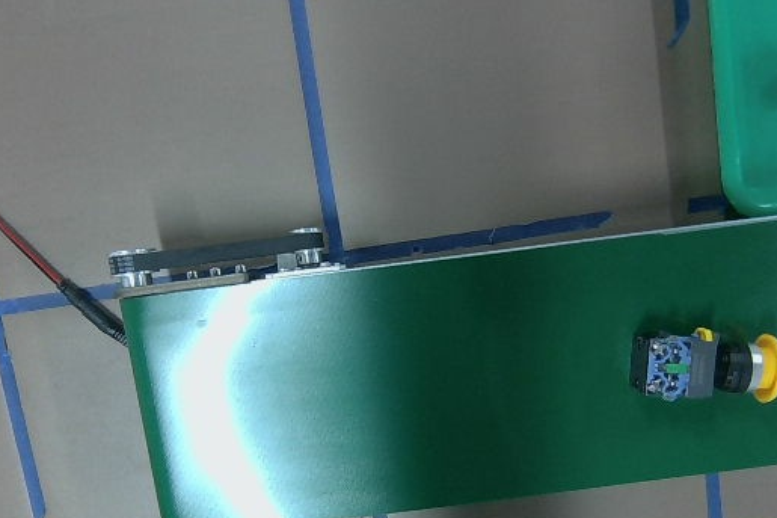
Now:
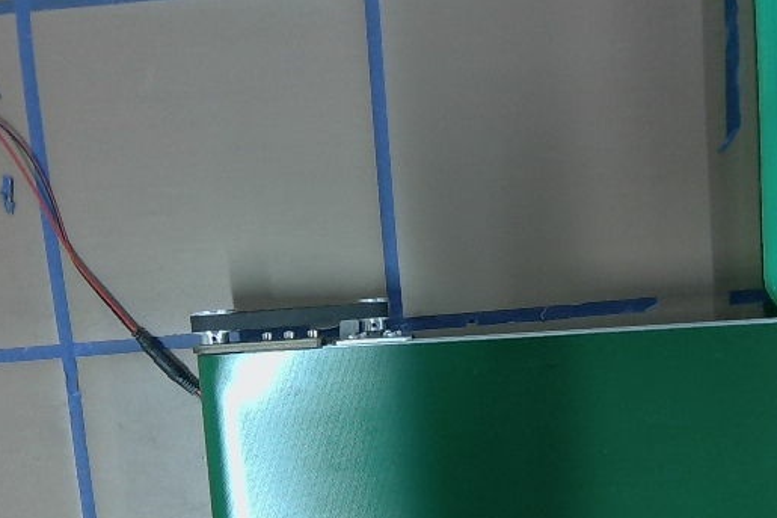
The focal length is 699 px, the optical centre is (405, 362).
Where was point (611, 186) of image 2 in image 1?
[556, 93]
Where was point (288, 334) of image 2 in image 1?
[215, 271]
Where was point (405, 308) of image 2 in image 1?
[344, 240]
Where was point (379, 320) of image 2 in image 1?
[314, 251]
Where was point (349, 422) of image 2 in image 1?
[287, 359]
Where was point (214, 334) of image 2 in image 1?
[136, 275]
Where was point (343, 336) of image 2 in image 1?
[278, 271]
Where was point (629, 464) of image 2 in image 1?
[587, 384]
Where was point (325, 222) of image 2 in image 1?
[252, 152]
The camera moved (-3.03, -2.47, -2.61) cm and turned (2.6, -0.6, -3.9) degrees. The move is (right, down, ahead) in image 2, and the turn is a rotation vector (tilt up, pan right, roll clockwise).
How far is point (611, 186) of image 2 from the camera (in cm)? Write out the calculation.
Same point in image 1: (556, 93)
Lens distortion: small
Without the rotation = (556, 93) rotated by (-2.6, 0.6, 3.9) degrees = (578, 139)
Disparity in y = 139 - 186 = -47 px
Pixels from centre = 139 - 362 = -223 px
Depth = (focal length * move down - pixels from centre * move ahead) / disparity = (699 * (-2.47) - (-223) * (-2.61)) / (-47) = (-1726.53 - 582.03) / (-47) = -2308.56 / (-47) = 49.1 cm
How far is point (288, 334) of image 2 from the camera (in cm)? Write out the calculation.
Same point in image 1: (215, 271)
Lens distortion: small
Without the rotation = (215, 271) rotated by (-2.6, 0.6, 3.9) degrees = (229, 291)
Disparity in x = 229 - 288 = -59 px
Pixels from centre = 229 - 405 = -176 px
Depth = (focal length * move right - pixels from centre * move ahead) / disparity = (699 * (-3.03) - (-176) * (-2.61)) / (-59) = (-2117.97 - 459.36) / (-59) = -2577.33 / (-59) = 43.7 cm
